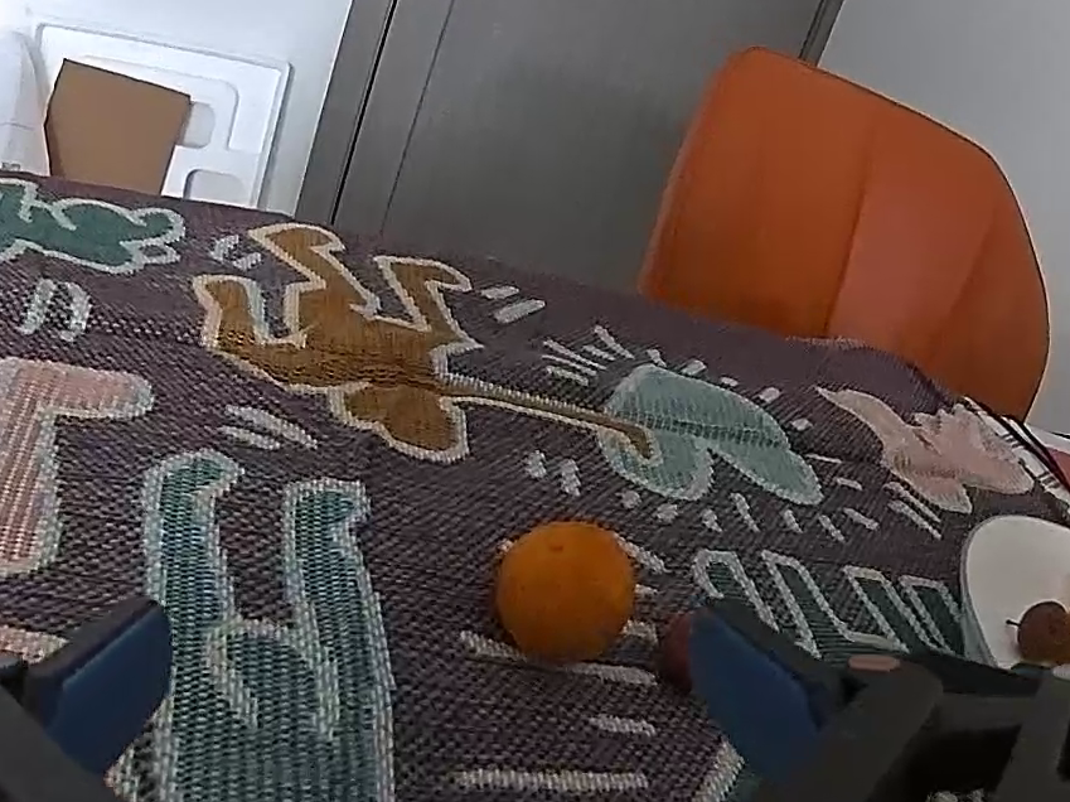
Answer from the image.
> Given a 6.8 cm finger opening, is the small round orange fruit at (561, 579) narrow enough?
Yes
> To get to the small round orange fruit at (561, 579), must the white plate at (1023, 561) move right or left in the picture?
Left
